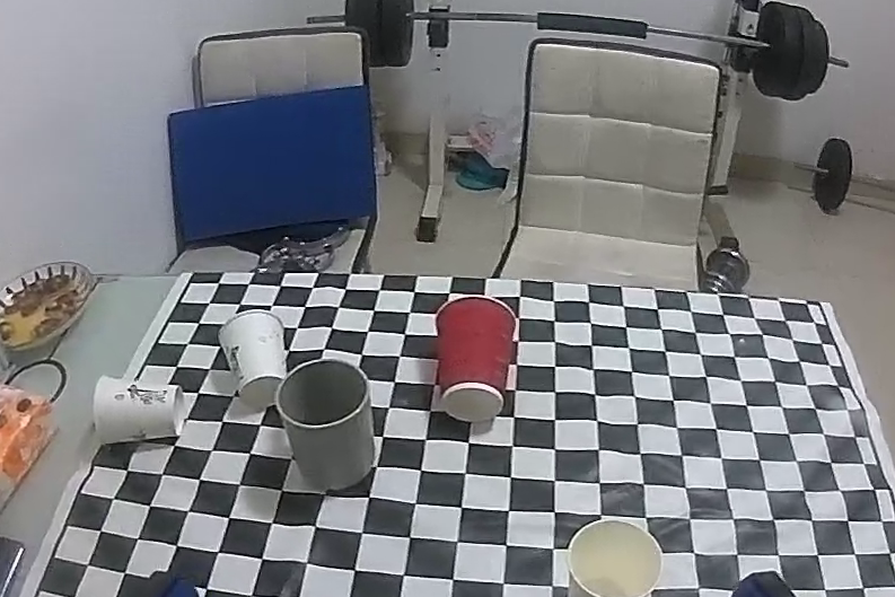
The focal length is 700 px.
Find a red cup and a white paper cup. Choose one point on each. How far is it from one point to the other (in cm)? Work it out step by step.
Red cup: pixel (476, 356), depth ≈ 70.6 cm
White paper cup: pixel (612, 576), depth ≈ 54.7 cm
Gap across the image ≈ 21.4 cm
Depth gap = 70.6 - 54.7 = 15.9 cm
Straight-line distance = sqrt(gap across the image^2 + depth gap^2) = sqrt(21.4^2 + 15.9^2) = 26.7 cm
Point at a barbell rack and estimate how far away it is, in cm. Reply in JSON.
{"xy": [570, 23], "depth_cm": 206.7}
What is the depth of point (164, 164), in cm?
136.5
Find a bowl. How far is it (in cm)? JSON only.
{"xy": [42, 305], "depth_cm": 82.2}
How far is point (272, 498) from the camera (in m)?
0.64
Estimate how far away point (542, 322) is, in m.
0.83
